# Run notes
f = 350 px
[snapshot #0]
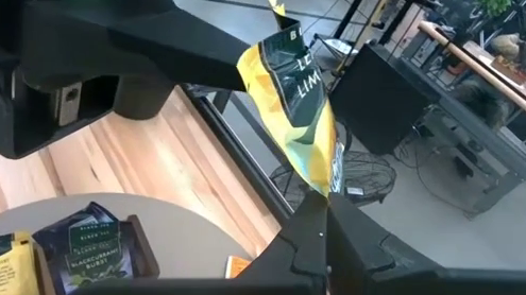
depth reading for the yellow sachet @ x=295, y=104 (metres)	0.10
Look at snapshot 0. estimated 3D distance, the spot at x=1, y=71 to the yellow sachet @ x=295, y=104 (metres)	0.10
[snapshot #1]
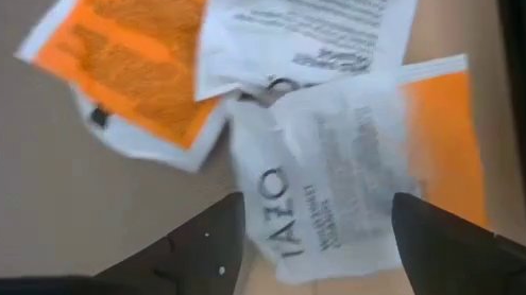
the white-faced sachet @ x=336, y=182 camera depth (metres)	0.11
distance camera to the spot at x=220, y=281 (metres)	0.08
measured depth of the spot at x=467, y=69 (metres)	0.11
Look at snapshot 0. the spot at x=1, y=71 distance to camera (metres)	0.13
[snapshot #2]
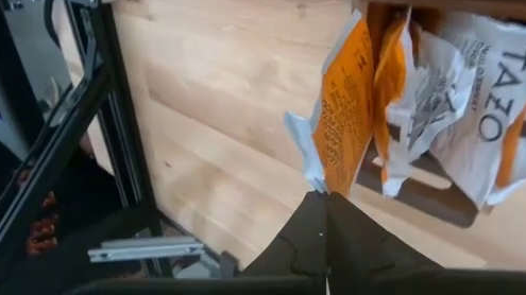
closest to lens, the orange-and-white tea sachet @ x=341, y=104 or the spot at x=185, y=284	spot at x=185, y=284
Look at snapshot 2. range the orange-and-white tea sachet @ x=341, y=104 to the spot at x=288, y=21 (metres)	0.14
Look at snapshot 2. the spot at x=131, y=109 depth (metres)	0.45
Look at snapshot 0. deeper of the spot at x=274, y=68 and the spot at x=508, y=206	spot at x=508, y=206
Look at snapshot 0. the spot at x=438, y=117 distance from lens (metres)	2.85
